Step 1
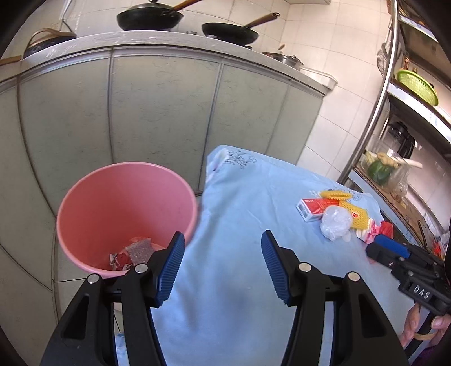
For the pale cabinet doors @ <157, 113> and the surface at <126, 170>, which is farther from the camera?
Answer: the pale cabinet doors @ <157, 113>
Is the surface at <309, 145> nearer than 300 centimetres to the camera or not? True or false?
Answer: true
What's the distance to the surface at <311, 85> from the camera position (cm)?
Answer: ~75.9 centimetres
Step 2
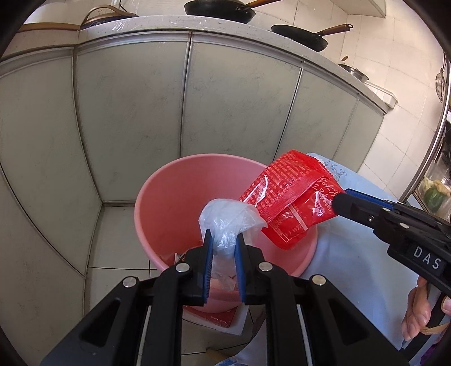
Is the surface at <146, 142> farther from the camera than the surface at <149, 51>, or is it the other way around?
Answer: the surface at <146, 142>
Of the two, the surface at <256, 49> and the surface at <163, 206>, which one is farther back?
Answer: the surface at <256, 49>
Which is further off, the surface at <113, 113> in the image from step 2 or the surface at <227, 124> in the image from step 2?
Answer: the surface at <227, 124> in the image from step 2
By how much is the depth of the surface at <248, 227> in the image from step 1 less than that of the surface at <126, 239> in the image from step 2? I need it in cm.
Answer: 35.1 centimetres
